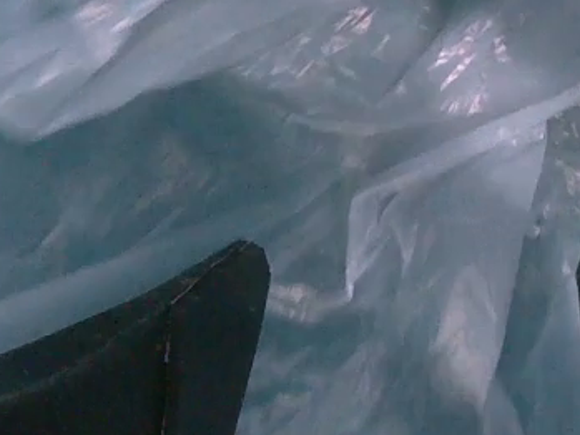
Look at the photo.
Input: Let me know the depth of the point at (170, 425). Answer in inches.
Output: It's about 4 inches away.
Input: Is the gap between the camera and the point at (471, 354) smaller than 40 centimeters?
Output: yep
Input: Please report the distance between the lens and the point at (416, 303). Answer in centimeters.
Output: It's 17 centimeters away.
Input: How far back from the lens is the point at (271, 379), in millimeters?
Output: Approximately 171 millimeters.
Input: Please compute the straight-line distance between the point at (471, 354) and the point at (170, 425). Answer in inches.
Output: The distance is about 3 inches.
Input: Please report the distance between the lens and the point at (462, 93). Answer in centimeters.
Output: Maybe 17 centimeters.
